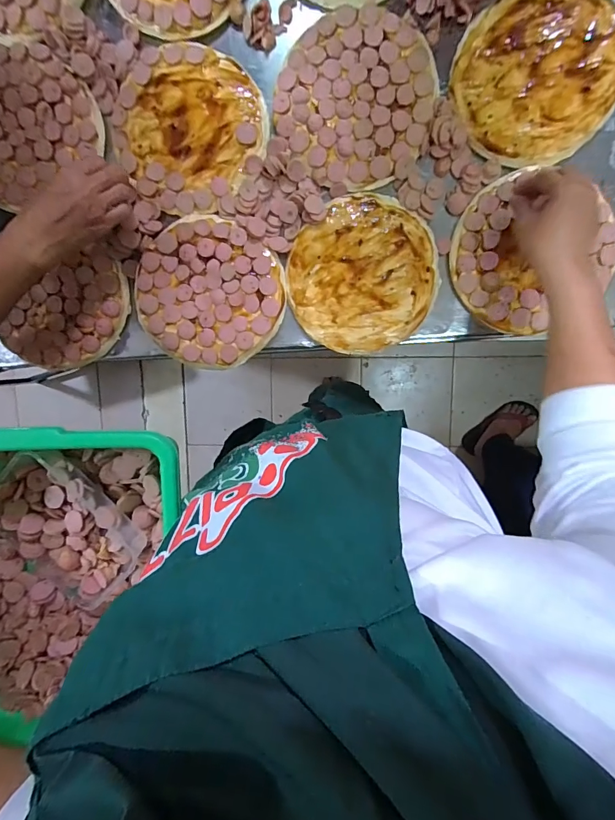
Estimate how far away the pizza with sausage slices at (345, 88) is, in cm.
49.9
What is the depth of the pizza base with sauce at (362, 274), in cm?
52.5
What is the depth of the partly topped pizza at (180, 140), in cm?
51.7
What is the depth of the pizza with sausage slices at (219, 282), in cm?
53.3
